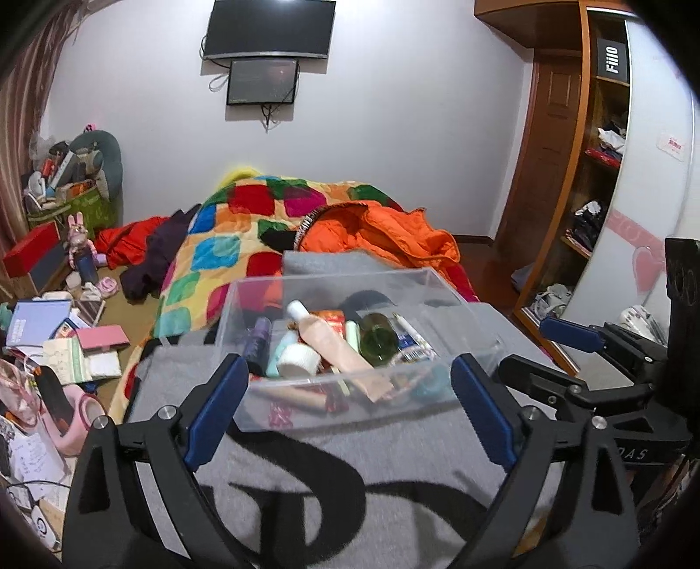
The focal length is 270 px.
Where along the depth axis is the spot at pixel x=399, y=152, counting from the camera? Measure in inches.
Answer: roughly 68 in
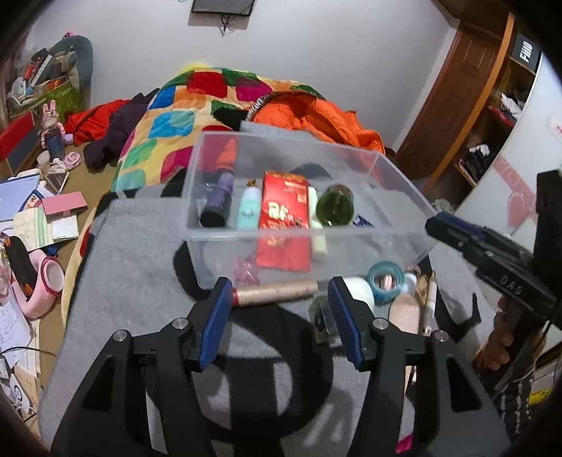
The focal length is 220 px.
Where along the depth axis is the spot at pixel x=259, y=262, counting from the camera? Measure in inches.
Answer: roughly 6 in
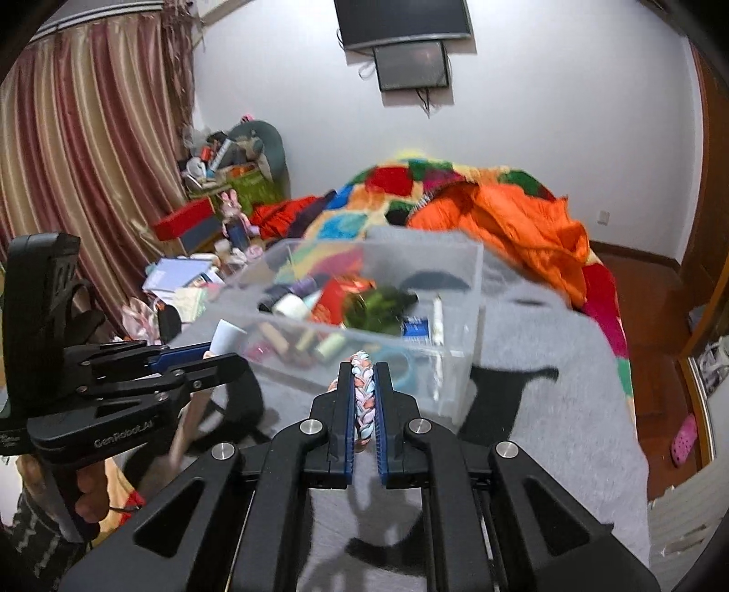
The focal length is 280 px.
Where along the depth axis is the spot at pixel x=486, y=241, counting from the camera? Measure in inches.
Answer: roughly 18 in
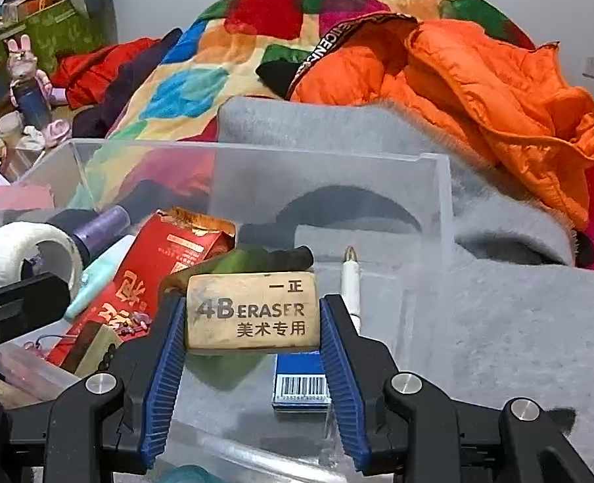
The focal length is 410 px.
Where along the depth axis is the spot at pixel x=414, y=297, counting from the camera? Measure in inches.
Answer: roughly 9 in
